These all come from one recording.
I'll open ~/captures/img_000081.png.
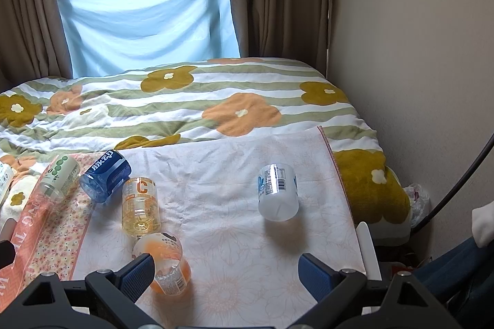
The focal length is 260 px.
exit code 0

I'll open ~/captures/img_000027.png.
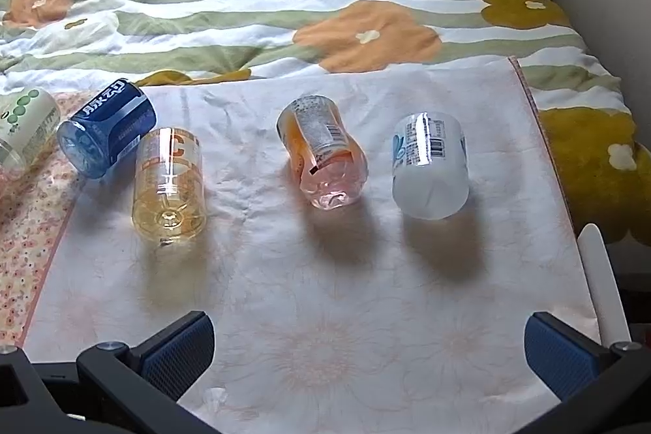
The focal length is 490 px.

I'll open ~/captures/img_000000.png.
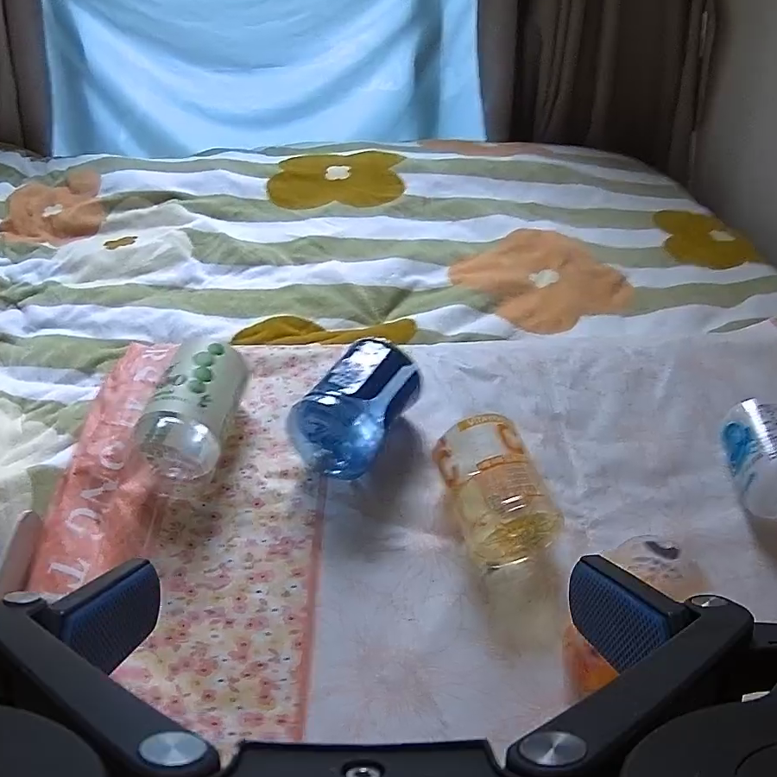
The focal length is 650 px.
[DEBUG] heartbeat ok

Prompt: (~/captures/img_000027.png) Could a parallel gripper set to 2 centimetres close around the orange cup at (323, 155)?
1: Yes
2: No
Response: 2

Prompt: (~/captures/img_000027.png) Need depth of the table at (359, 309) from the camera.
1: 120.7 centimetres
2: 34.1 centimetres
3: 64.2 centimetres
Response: 2

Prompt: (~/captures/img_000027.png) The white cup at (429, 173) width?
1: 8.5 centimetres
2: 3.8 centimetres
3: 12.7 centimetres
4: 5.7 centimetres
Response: 4

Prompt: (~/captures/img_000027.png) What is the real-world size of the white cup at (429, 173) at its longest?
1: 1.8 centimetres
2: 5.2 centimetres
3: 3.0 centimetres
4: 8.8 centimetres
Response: 4

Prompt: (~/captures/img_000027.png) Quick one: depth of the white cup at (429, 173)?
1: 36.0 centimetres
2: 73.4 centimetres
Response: 1

